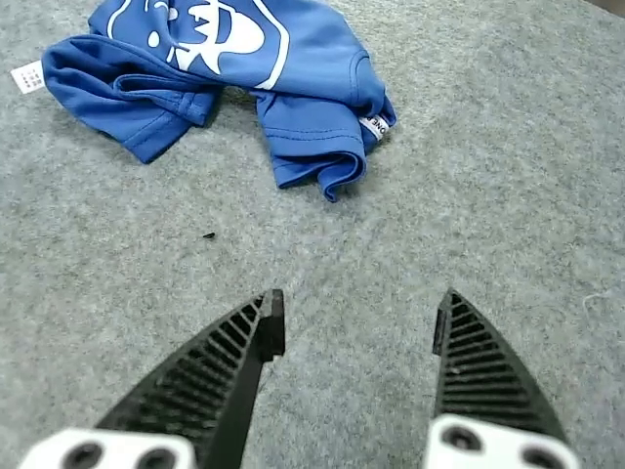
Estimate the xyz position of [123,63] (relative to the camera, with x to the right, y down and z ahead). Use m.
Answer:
(-0.120, -0.113, 0.304)

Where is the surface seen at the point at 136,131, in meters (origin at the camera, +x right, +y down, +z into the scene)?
(-0.110, -0.065, 0.302)

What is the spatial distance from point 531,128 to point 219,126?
0.699ft

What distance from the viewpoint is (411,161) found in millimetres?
290

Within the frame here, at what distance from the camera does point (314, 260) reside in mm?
256

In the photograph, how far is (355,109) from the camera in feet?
0.964

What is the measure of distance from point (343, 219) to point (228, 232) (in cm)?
7.0

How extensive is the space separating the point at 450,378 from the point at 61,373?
21.1cm

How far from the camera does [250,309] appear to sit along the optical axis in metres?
0.125

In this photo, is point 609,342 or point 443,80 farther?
point 443,80

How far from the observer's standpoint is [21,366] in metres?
0.234

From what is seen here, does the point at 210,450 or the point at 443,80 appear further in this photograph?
the point at 443,80

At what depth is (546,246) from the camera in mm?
257

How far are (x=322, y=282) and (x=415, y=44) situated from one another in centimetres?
21.4

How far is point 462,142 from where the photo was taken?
29.6cm

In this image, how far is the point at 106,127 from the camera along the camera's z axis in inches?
11.84

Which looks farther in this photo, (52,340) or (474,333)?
(52,340)

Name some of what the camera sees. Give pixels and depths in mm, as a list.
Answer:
- blue shirt (244,60): 298 mm
